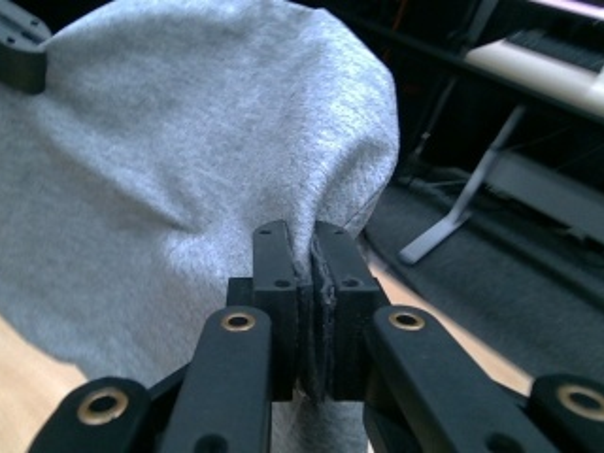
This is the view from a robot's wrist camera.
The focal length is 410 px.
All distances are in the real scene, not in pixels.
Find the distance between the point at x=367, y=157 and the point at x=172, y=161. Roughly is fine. Roughly 0.08 m.
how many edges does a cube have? twelve edges
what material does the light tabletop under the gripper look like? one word wood
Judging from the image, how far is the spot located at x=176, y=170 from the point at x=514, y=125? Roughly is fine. Roughly 1.53 m.
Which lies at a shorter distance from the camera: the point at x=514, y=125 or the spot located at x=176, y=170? The spot located at x=176, y=170.
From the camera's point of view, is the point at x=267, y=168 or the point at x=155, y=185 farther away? The point at x=155, y=185.
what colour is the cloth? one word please grey
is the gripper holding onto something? yes, its jaws are pinching a piece of cloth.
